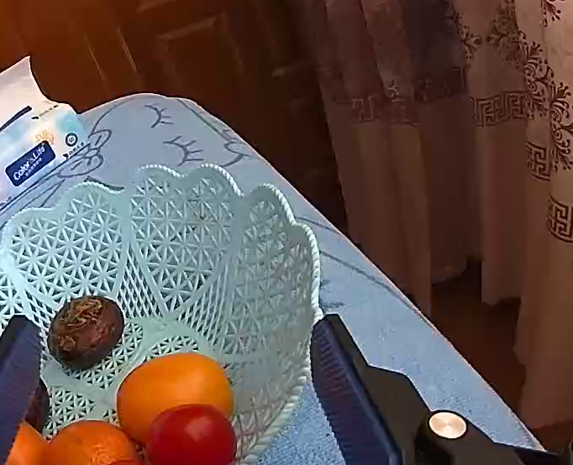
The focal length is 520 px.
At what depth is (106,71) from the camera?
45.58 inches

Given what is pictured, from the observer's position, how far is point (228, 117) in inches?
50.08

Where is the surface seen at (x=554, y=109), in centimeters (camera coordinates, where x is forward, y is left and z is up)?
(48.2, -28.9, 11.9)

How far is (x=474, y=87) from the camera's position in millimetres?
766

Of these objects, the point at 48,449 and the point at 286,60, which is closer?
the point at 48,449

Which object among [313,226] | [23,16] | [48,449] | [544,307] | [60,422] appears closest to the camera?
[48,449]

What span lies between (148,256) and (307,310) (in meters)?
0.122

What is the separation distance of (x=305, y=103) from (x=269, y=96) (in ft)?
0.312

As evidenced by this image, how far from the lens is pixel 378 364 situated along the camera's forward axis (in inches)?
8.12

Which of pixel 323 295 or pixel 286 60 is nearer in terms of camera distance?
pixel 323 295

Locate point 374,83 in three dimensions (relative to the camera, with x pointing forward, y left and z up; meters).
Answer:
(0.843, -0.155, 0.246)

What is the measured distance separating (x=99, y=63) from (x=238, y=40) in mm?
342

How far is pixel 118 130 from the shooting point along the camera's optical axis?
468mm

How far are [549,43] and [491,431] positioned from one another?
41.7 cm

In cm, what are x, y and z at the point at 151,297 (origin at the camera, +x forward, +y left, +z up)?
(26.3, 7.0, -3.5)

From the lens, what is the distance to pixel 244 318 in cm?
22.6

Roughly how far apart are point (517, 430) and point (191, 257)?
175 millimetres

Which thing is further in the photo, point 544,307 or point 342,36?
point 342,36

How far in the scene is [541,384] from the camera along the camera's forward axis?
69.4cm

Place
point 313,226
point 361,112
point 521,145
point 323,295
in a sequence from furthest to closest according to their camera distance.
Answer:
point 361,112, point 521,145, point 313,226, point 323,295

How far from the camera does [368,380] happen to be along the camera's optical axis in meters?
0.094

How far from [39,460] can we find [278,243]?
0.130 m

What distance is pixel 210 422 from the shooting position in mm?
153
